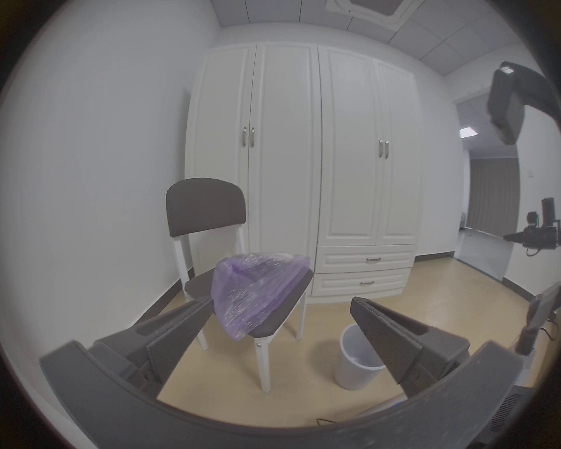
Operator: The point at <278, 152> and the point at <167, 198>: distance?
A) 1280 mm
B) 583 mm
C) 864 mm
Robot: B
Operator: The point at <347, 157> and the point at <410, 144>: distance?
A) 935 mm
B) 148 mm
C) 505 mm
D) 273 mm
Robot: C
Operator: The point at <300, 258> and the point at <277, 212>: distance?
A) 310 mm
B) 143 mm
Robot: A
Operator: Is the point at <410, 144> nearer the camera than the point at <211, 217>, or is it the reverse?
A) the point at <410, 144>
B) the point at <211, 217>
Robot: B
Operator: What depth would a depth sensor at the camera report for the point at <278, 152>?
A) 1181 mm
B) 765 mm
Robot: B
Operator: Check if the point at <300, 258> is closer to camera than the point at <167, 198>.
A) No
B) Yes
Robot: A
